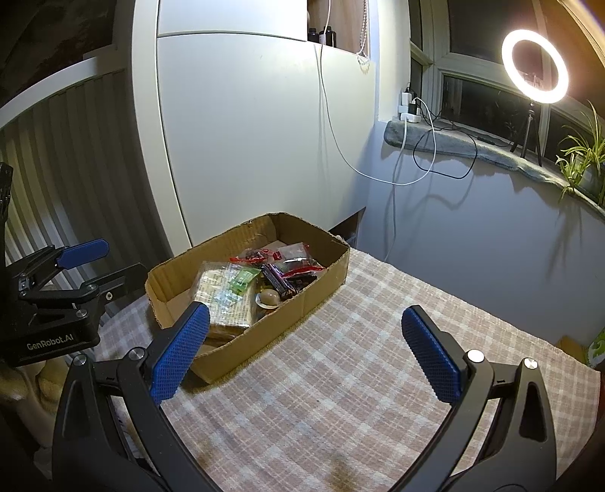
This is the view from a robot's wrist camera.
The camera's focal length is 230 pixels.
**Depth estimate for the cloth seen at column 359, row 382, please. Report lengths in inches. No need to be exact. Tell me briefly.**
Looks like 9 inches.

**Depth estimate for the spot at pixel column 350, row 321, please. Report lengths in inches. No need to be exact. Tell me briefly.**
Looks like 12 inches.

**Depth estimate for the spot at pixel column 343, row 330, please. Report lengths in inches. No need to be exact. Tell me briefly.**
Looks like 11 inches.

**Depth estimate for the spot at pixel column 416, row 246, please. Report lengths in inches. No need to be exact. Tell me briefly.**
Looks like 30 inches.

**Depth estimate for the spot at pixel column 237, row 191, please. Report lengths in inches. No need to be exact. Tell me briefly.**
Looks like 17 inches.

**Depth estimate for the spot at pixel column 174, row 265, please. Report lengths in inches. No need to be exact. Tell me briefly.**
Looks like 12 inches.

**What's the z-distance of the spot at pixel column 296, row 322 from the camera, in inches? No need to be exact. Tell me briefly.**
Roughly 12 inches.

